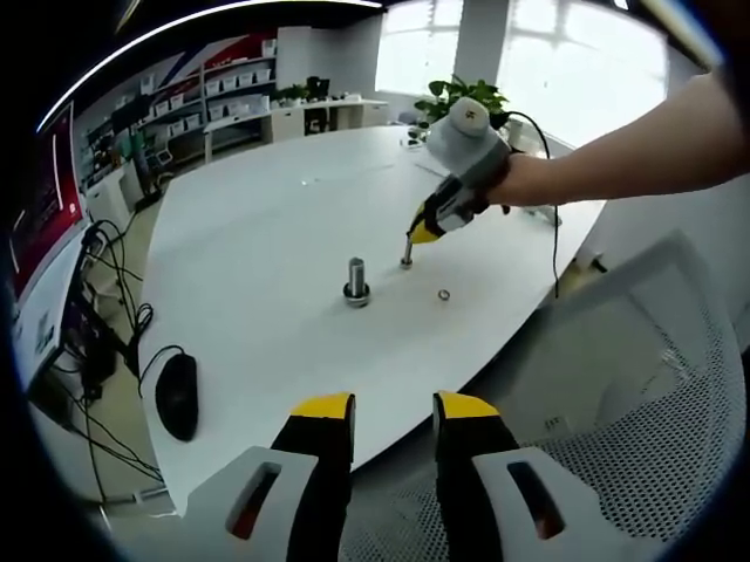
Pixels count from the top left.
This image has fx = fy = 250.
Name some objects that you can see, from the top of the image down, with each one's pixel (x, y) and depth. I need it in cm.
green potted plant: [444, 94], 83.9 cm
white storage bin: [234, 108], 328.7 cm
white desk: [273, 120], 217.5 cm
white desk: [274, 267], 36.8 cm
large metal bolt: [356, 292], 31.3 cm

